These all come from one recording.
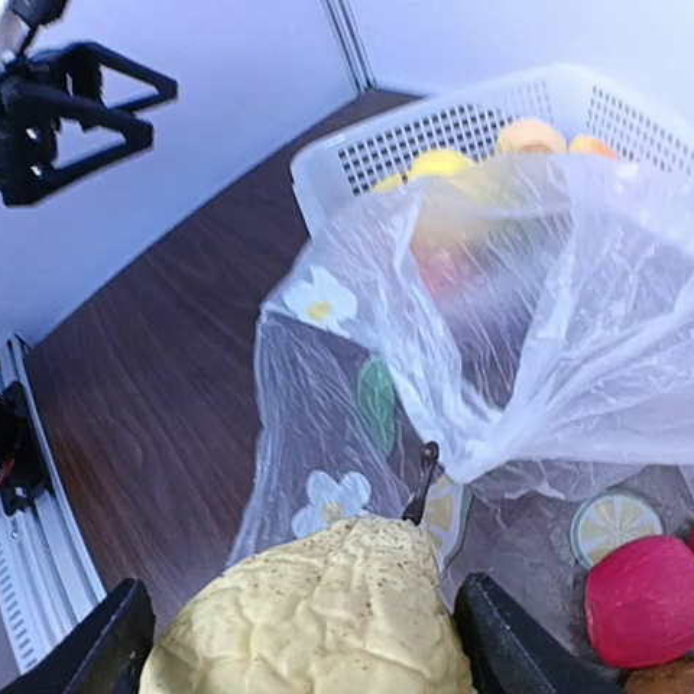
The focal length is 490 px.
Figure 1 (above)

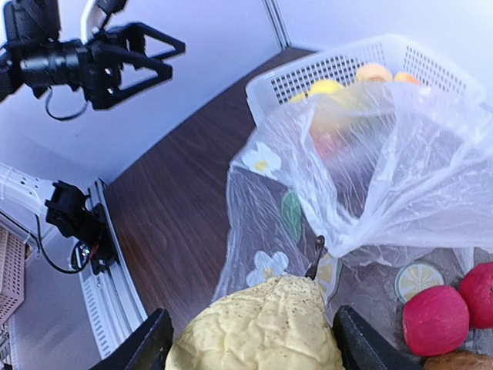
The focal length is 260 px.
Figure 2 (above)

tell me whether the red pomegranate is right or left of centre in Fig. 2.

Right.

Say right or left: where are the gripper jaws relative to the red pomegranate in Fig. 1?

Left.

